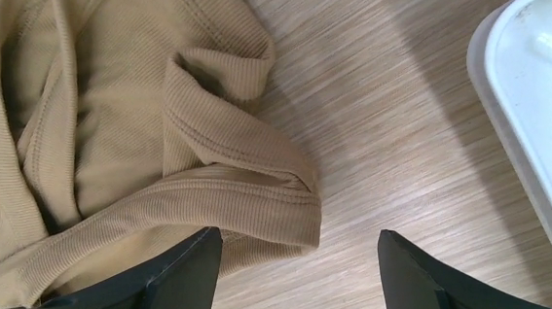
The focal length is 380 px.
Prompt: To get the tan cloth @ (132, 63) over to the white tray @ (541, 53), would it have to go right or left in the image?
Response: right

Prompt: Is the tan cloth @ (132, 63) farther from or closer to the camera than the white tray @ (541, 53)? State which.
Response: farther

